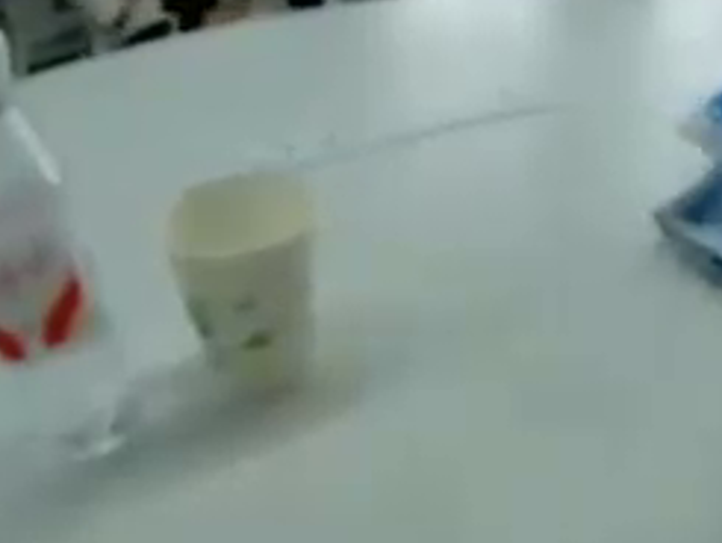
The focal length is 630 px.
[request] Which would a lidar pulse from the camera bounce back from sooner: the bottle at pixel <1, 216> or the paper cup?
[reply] The bottle
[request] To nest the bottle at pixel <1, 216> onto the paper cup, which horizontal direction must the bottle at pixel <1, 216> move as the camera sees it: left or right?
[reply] Right
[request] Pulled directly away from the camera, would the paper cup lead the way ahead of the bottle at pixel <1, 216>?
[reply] Yes
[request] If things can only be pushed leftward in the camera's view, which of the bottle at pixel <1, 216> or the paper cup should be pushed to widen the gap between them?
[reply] The bottle
